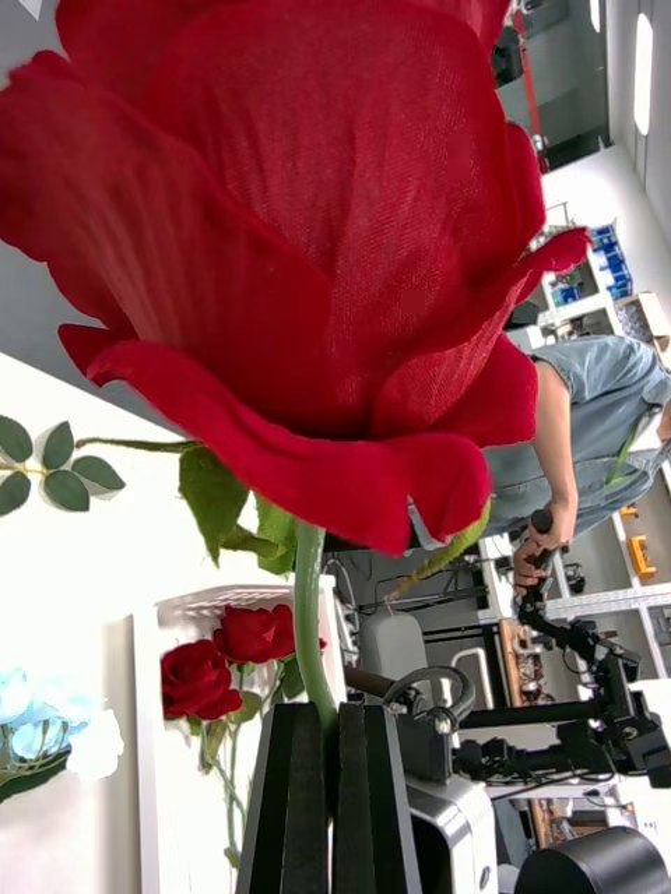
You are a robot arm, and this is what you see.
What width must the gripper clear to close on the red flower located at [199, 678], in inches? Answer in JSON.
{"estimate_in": 2.8}
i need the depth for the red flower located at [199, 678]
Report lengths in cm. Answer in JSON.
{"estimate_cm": 54.4}
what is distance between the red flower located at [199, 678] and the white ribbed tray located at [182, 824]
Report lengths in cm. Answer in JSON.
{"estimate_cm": 15.7}
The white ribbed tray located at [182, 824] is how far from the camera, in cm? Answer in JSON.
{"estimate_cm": 55.3}
